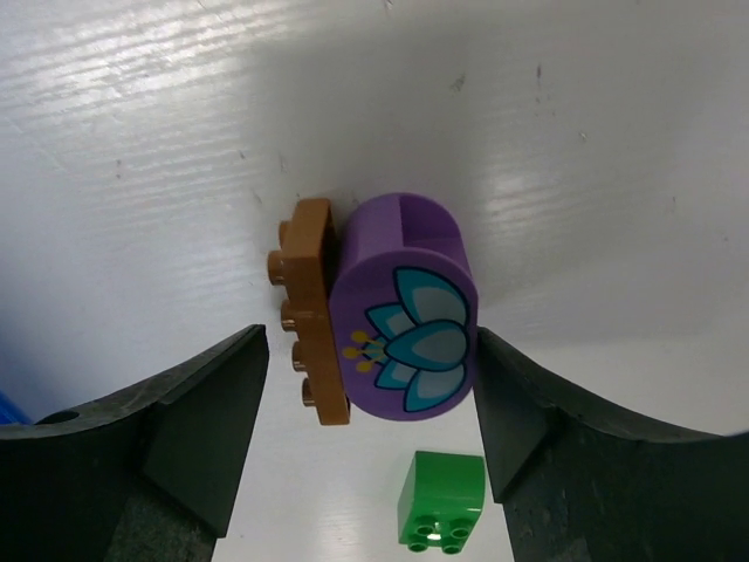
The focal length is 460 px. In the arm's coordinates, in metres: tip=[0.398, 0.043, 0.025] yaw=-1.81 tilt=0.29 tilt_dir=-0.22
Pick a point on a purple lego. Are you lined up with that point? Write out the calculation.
Purple lego: at (404, 299)
Going straight down, the gripper lands at: (366, 336)
Error right in the image ≈ 0.011 m
Error up in the image ≈ 0.030 m
Image right, in the arm's axes = (cos(yaw), sin(yaw)) = (cos(-1.81), sin(-1.81)) = (-0.237, -0.972)
Image up, in the arm's axes = (-sin(yaw), cos(yaw)) = (0.972, -0.237)
Move = error right · image right + error up · image up = 0.011 · (-0.237, -0.972) + 0.030 · (0.972, -0.237) = (0.027, -0.018) m
Target = tip + move = (0.398, 0.043) + (0.027, -0.018) = (0.425, 0.025) m
Length of the move = √(0.027² + (-0.018)²) = 0.032 m
Lined up (within 0.02 m)? 0.032 ≥ 0.02, so no
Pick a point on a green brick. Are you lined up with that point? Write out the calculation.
Green brick: at (440, 504)
Going straight down, the gripper lands at: (366, 336)
Error right in the image ≈ 0.030 m
Error up in the image ≈ -0.093 m
Image right, in the arm's axes = (cos(yaw), sin(yaw)) = (cos(-1.81), sin(-1.81)) = (-0.237, -0.972)
Image up, in the arm's axes = (-sin(yaw), cos(yaw)) = (0.972, -0.237)
Move = error right · image right + error up · image up = 0.030 · (-0.237, -0.972) + (-0.093) · (0.972, -0.237) = (-0.098, -0.007) m
Target = tip + move = (0.398, 0.043) + (-0.098, -0.007) = (0.300, 0.036) m
Length of the move = √((-0.098)² + (-0.007)²) = 0.098 m
Lined up (within 0.02 m)? 0.098 ≥ 0.02, so no
